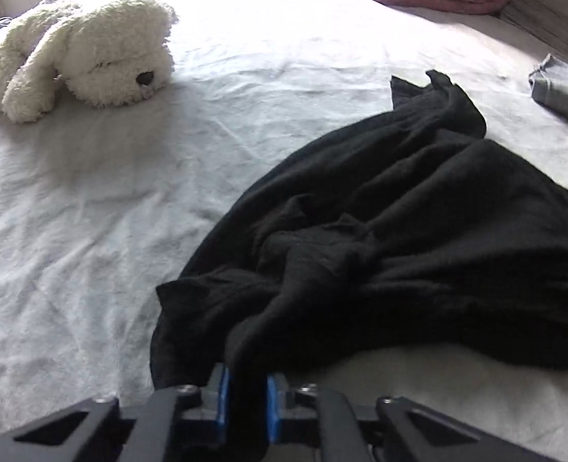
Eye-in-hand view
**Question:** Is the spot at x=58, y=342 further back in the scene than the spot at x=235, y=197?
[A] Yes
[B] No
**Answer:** [B]

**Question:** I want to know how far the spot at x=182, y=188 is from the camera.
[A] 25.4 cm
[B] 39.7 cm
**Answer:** [A]

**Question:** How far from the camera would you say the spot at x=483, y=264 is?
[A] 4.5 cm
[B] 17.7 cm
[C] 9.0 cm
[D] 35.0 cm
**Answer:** [B]

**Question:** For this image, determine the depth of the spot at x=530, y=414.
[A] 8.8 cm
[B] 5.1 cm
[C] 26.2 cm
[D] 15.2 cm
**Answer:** [D]

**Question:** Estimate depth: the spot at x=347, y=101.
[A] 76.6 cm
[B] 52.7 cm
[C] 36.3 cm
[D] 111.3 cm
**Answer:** [C]

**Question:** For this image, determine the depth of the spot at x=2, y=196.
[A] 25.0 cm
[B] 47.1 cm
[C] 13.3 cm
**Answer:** [A]

